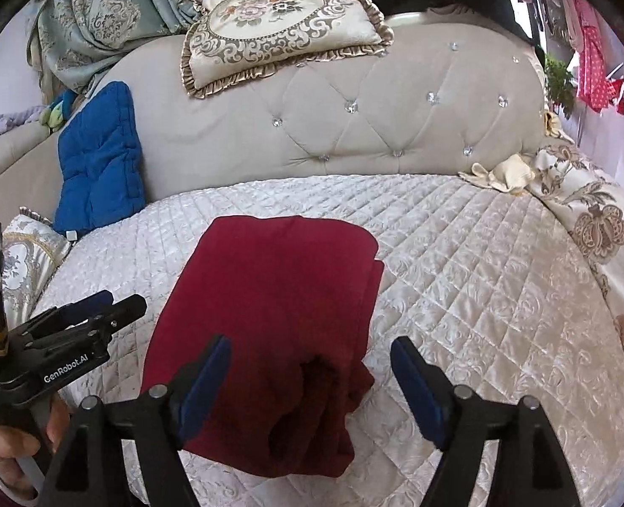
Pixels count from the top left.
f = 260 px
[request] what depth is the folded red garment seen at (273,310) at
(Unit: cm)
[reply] 18.2 cm.
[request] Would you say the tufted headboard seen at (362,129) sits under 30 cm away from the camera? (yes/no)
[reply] No.
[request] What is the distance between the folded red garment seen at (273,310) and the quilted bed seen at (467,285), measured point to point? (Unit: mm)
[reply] Just about 207 mm.
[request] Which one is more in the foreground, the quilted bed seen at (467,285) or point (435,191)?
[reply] The quilted bed seen at (467,285) is nearer.
